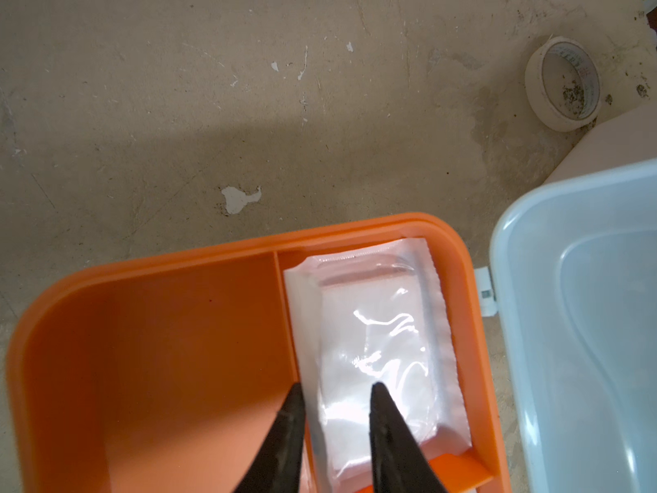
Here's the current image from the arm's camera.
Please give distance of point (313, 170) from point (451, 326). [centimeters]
About 16.2 centimeters apart.
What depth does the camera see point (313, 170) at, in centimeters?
Around 23.5 centimeters.
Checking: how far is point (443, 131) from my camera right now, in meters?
About 0.263 meters.
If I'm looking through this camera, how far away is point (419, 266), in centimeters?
It's roughly 12.2 centimeters from the lens.
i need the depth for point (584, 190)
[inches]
3.9 inches, roughly.
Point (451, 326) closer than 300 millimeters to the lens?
Yep.
